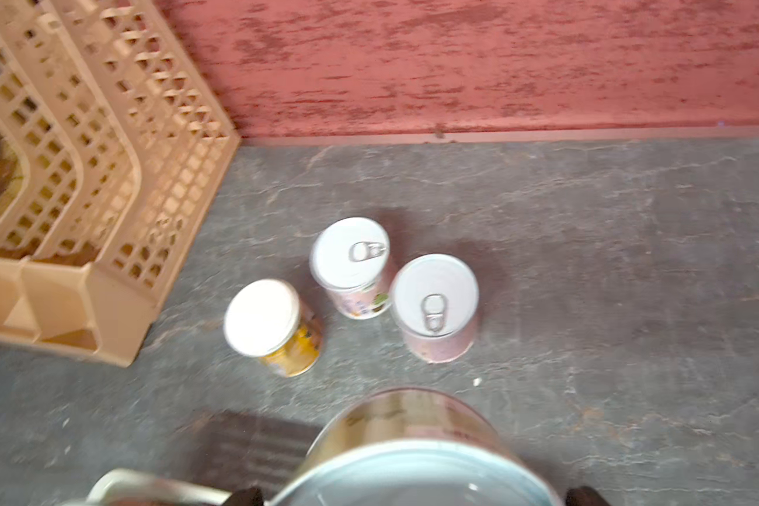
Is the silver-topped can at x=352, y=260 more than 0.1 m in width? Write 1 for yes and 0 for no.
0
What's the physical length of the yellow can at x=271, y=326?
0.091 m
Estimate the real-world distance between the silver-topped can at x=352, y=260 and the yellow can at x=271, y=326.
0.091 m
